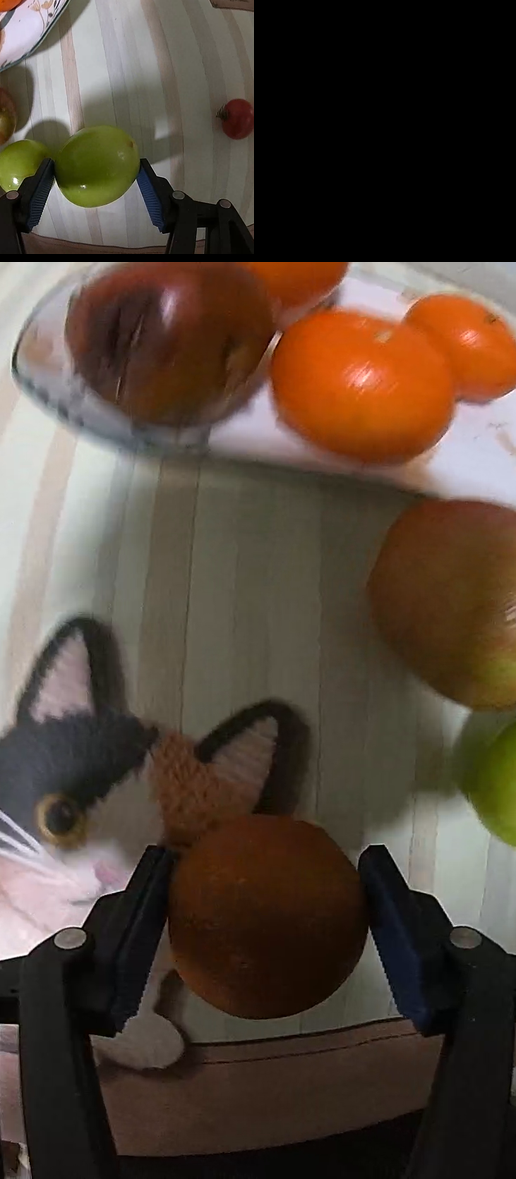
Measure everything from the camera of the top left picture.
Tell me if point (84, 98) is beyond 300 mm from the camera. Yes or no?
No

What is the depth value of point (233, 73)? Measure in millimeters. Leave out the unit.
122

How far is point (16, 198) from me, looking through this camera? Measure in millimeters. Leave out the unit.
63

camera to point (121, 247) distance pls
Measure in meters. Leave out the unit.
0.152

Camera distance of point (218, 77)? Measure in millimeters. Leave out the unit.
125

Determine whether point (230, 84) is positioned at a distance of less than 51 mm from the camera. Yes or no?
No

